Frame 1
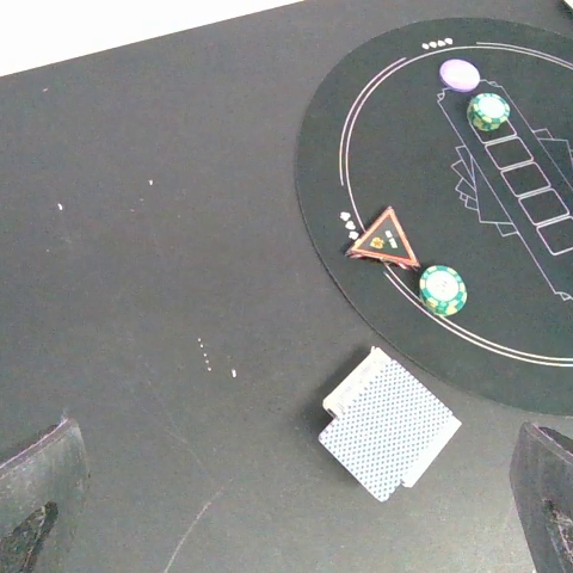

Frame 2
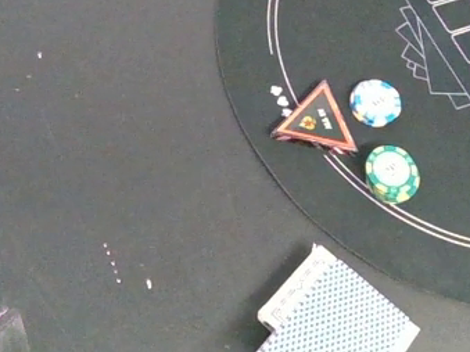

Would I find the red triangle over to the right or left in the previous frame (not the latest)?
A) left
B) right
B) right

